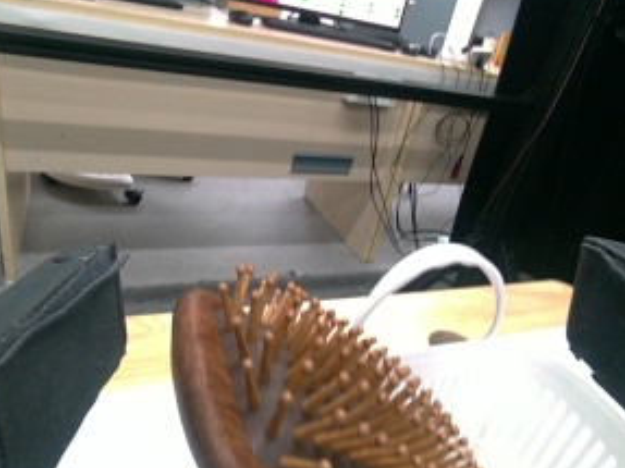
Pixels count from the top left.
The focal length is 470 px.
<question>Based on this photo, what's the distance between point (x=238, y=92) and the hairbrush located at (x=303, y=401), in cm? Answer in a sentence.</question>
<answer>Measured point to point, point (x=238, y=92) and the hairbrush located at (x=303, y=401) are 125.9 cm apart.</answer>
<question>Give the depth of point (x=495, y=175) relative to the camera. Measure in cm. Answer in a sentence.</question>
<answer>In this image, the depth of point (x=495, y=175) is roughly 140.9 cm.</answer>
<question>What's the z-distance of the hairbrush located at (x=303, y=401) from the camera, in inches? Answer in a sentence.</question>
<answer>In camera coordinates, the hairbrush located at (x=303, y=401) has a depth of 4.5 in.</answer>
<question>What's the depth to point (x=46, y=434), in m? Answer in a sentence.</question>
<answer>Looking through the camera, point (x=46, y=434) is about 0.066 m away.</answer>
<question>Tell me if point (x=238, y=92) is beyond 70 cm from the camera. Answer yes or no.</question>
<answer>Yes</answer>
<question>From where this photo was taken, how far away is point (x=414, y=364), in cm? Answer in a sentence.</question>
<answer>From where the picture was taken, point (x=414, y=364) is about 23.5 cm away.</answer>
